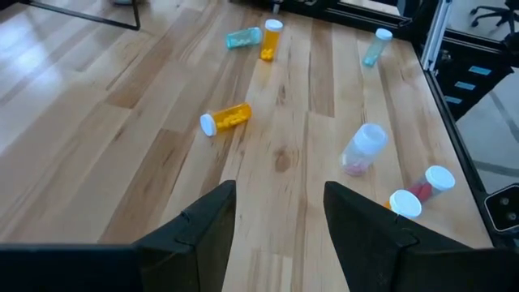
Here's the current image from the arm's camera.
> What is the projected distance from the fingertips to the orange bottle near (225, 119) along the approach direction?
Close to 222 millimetres.
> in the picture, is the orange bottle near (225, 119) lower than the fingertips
No.
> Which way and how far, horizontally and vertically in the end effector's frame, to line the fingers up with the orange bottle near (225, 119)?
Go 55 millimetres to the left and 23 millimetres down.
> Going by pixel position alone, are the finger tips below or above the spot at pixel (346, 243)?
In the photo, the finger tips are above the spot at pixel (346, 243).
